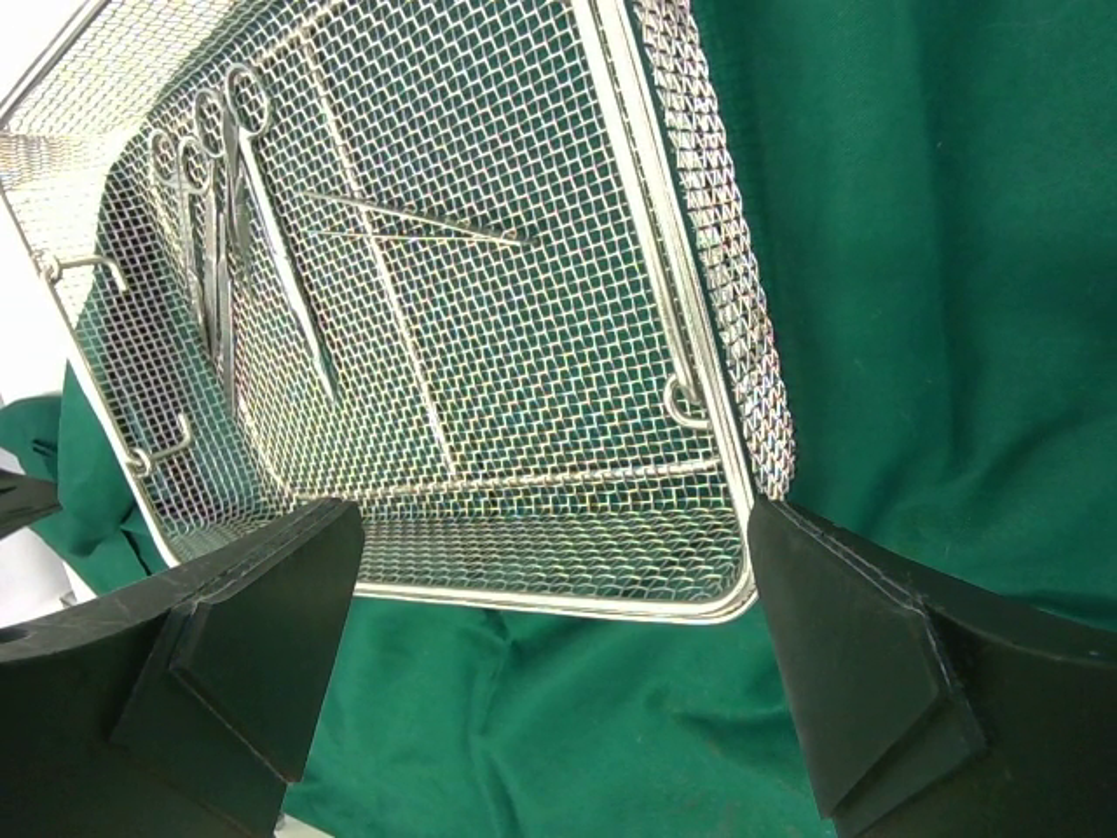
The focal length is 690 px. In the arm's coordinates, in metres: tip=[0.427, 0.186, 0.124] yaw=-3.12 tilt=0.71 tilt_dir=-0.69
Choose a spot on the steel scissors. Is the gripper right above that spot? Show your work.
Steel scissors: at (238, 130)
Where the gripper would land: (723, 360)
Gap right in the image: about -0.243 m
Gap up in the image: about 0.066 m
Image right, in the arm's axes = (cos(yaw), sin(yaw)) = (cos(-3.12), sin(-3.12)) = (-1.000, -0.022)
Image up, in the arm's axes = (-sin(yaw), cos(yaw)) = (0.022, -1.000)
Move = gap right * image right + gap up * image up = -0.243 * (-1.000, -0.022) + 0.066 * (0.022, -1.000) = (0.244, -0.061) m
Target = tip + move = (0.427, 0.186) + (0.244, -0.061) = (0.671, 0.125) m
Length of the move = sqrt(0.244^2 + (-0.061)^2) = 0.252 m
Lined up (within 0.02 m)? 0.252 >= 0.02, so no
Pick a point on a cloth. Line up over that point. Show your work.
Cloth: at (920, 147)
Where the gripper would land: (723, 360)
Gap right in the image: about 0.047 m
Gap up in the image: about 0.070 m
Image right, in the arm's axes = (cos(yaw), sin(yaw)) = (cos(-3.12), sin(-3.12)) = (-1.000, -0.022)
Image up, in the arm's axes = (-sin(yaw), cos(yaw)) = (0.022, -1.000)
Move = gap right * image right + gap up * image up = 0.047 * (-1.000, -0.022) + 0.070 * (0.022, -1.000) = (-0.045, -0.071) m
Target = tip + move = (0.427, 0.186) + (-0.045, -0.071) = (0.382, 0.115) m
Length of the move = sqrt((-0.045)^2 + (-0.071)^2) = 0.084 m
Lined up before the move (within 0.02 m)? 0.084 >= 0.02, so no
